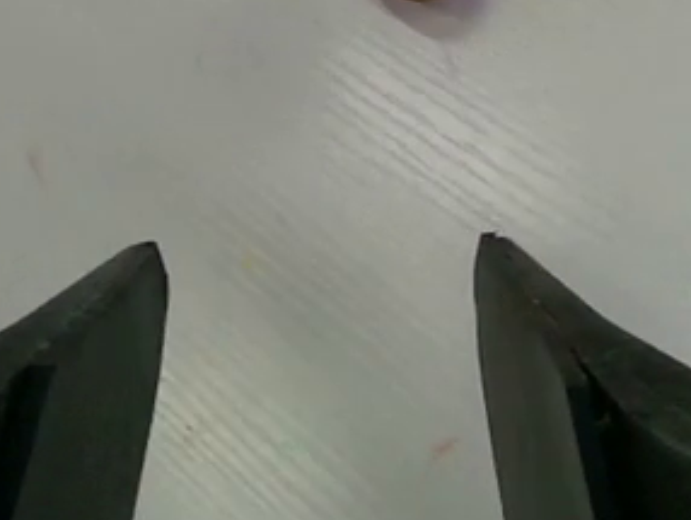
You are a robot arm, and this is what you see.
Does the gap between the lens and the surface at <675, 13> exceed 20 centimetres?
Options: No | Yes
Yes

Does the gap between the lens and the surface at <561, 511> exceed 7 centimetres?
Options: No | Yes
Yes

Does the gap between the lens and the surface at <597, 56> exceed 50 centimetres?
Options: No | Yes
No

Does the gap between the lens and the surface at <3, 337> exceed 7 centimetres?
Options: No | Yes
Yes

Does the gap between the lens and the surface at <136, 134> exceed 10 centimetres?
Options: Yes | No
Yes

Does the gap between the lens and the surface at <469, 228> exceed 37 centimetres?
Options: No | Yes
No

